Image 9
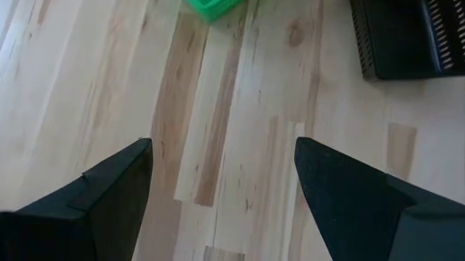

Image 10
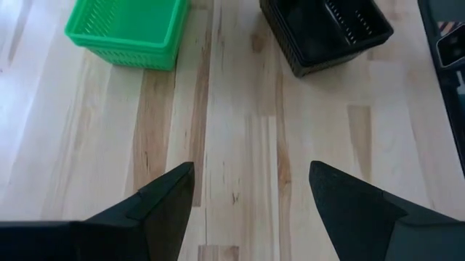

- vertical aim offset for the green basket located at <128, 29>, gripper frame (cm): up by 8
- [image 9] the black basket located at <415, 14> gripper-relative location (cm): right by 26, up by 4, forward by 28
